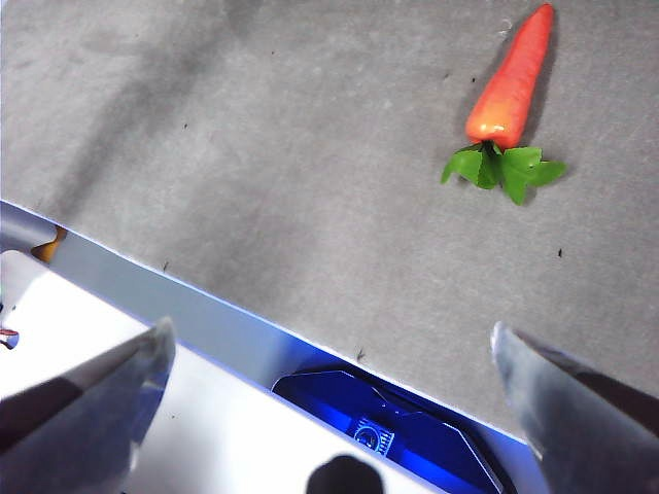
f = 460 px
1. The carrot near (508, 99) — depth? No need to be exact. Don't use digits.
Thirty-four centimetres
2. lateral delta fingertips to the carrot near (508, 99)
No need to be exact. Don't use digits.
Right: thirteen centimetres
3. In the gripper frame, where vertically is the carrot near (508, 99) compared with the gripper's line of pointing? No need to be exact. Don't use digits.
Up: five centimetres
